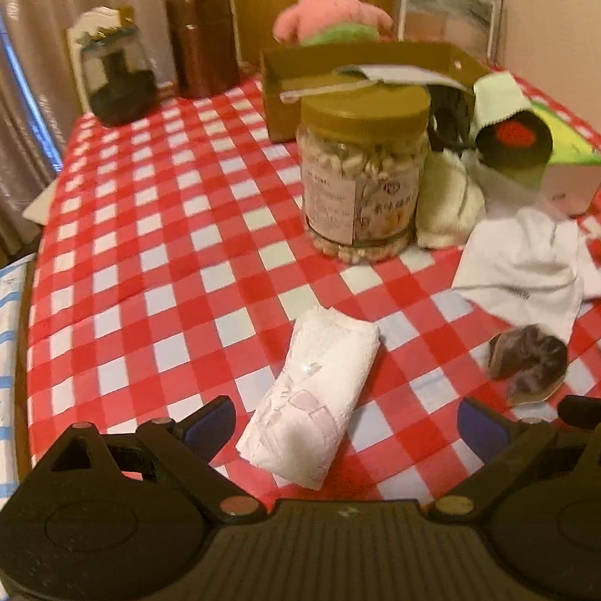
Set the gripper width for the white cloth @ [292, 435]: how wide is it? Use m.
0.053 m.
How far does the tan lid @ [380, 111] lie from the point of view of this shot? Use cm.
21.0 cm.
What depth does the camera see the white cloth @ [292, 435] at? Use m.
0.204 m.
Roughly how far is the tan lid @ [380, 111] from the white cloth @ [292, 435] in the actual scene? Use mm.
208 mm.
